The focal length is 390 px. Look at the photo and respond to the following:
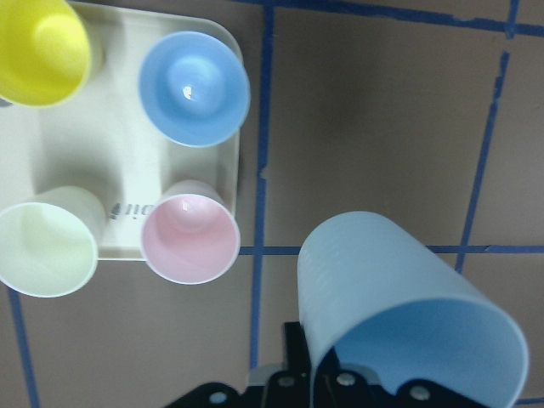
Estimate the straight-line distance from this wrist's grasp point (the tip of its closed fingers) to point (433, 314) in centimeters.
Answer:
6.8

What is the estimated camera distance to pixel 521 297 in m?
0.47

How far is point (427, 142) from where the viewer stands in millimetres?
372

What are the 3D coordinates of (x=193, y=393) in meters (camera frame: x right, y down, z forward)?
(-0.023, 0.052, 0.108)

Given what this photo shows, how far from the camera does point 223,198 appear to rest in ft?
1.22

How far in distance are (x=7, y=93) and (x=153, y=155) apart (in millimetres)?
115

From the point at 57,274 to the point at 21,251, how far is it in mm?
36

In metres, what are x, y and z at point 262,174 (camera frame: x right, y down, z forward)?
(-0.013, -0.027, 0.366)

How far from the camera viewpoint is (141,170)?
35.1cm

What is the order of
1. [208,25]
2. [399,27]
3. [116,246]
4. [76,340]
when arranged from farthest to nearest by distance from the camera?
[76,340] > [116,246] > [399,27] > [208,25]

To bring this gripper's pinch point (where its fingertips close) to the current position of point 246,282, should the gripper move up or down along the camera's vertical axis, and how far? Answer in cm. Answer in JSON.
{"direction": "down", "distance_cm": 2.3}

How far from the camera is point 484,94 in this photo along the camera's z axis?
14.26 inches

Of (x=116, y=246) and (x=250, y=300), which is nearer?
(x=116, y=246)

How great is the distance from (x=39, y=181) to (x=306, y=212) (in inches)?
9.46

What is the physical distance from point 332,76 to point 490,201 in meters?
0.22

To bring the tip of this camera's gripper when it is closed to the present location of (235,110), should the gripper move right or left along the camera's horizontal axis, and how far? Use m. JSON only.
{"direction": "left", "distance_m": 0.045}

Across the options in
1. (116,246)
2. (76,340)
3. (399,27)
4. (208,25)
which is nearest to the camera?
(208,25)

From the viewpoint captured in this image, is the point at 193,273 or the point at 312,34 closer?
the point at 312,34

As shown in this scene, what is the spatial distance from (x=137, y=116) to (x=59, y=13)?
0.09 meters

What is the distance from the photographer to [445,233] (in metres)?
0.41

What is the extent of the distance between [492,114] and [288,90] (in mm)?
198

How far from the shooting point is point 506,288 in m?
0.46

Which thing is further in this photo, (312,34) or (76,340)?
(76,340)

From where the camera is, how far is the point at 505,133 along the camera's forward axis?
1.253ft

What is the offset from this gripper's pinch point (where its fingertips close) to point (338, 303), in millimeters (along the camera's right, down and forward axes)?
(11, -23, -20)

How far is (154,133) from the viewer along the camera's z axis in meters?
0.34

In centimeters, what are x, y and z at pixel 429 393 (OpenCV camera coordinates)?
(4.1, 5.0, 10.3)
